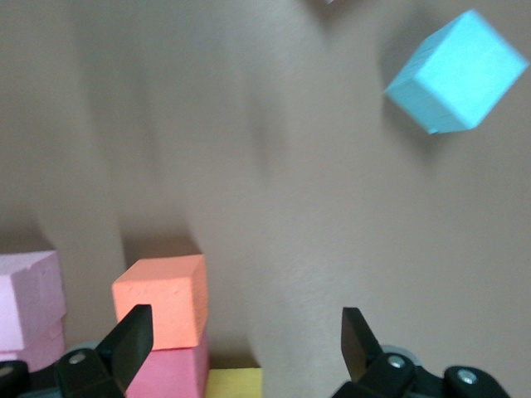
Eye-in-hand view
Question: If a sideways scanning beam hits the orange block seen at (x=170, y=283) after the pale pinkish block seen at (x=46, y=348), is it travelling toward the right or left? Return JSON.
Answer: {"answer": "right"}

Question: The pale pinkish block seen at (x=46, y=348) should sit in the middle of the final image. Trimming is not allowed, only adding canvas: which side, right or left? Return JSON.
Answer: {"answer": "left"}

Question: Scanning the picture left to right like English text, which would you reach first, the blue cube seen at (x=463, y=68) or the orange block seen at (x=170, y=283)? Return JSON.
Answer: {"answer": "the orange block"}

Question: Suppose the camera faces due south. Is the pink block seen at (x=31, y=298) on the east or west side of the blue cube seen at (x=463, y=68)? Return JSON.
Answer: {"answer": "east"}

